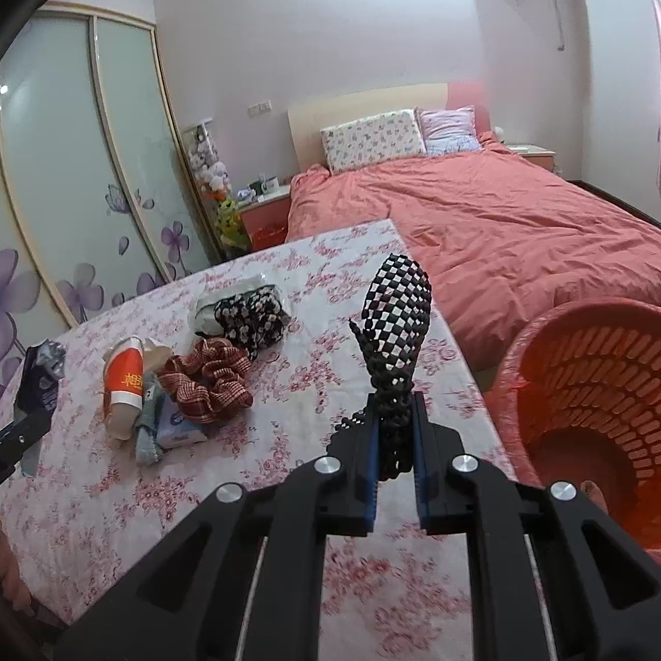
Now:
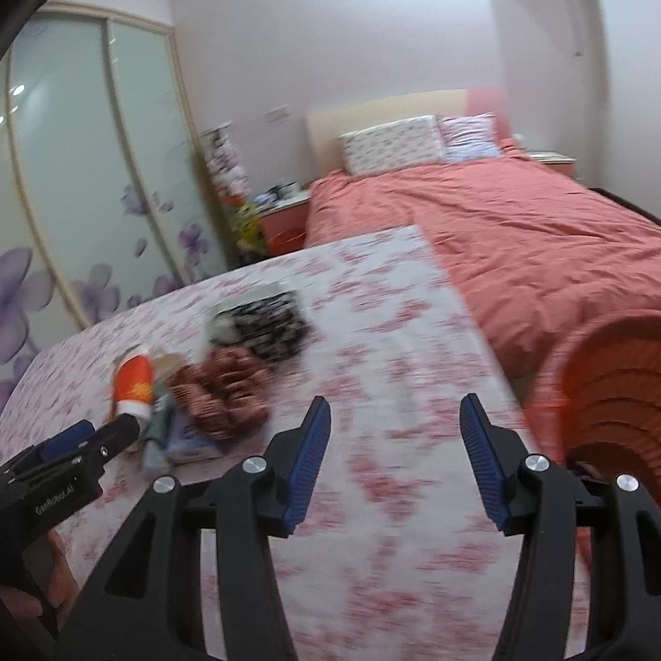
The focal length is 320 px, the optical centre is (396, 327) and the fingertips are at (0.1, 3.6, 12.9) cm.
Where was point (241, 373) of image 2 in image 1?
[224, 362]
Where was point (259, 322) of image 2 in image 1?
[241, 314]
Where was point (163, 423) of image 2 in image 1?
[153, 411]
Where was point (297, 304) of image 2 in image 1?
[276, 296]
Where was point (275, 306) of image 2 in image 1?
[256, 299]
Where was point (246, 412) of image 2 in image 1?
[229, 397]
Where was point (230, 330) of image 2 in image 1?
[213, 323]
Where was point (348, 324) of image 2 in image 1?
[325, 314]
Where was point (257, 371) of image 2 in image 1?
[239, 359]
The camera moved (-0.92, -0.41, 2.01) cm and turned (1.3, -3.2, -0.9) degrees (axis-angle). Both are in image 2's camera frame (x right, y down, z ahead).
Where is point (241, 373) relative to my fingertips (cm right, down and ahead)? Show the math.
In image 1: (224, 362)
Lens distortion: too large to triangulate
Depth by eye ≈ 22.6 cm
Right of the camera ≈ -12.1 cm
Down from the camera ≈ 3.6 cm
From the fingertips = (right, down, depth) - fingertips = (-12.1, 3.6, 22.6) - (0.1, 3.6, 12.9) = (-12.2, 0.0, 9.7) cm
Would the fingertips close on that exact spot? no
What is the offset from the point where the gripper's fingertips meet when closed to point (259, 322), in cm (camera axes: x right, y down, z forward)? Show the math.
In image 1: (241, 314)
Lens distortion: too large to triangulate
Depth by eye ≈ 26.3 cm
Right of the camera ≈ -12.0 cm
Down from the camera ≈ -0.5 cm
From the fingertips = (right, down, depth) - fingertips = (-12.0, -0.5, 26.3) - (0.1, 3.6, 12.9) = (-12.1, -4.1, 13.4) cm
Would the fingertips close on that exact spot? no
